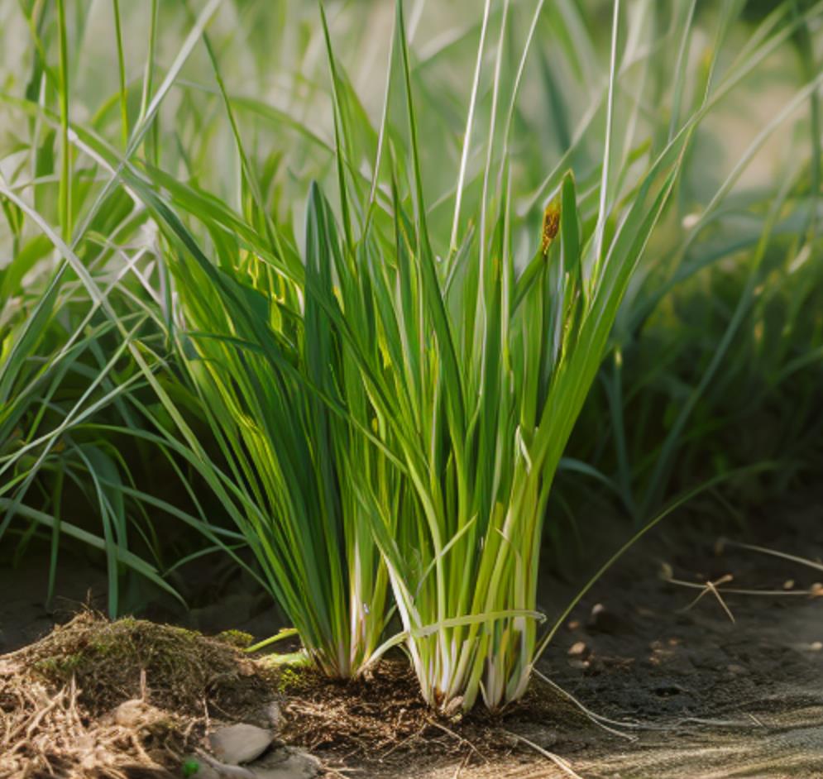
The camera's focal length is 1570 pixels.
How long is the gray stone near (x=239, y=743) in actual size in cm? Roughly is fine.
3 cm or so.

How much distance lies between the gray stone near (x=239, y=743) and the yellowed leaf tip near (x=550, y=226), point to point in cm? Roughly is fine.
About 27 cm, straight-line.

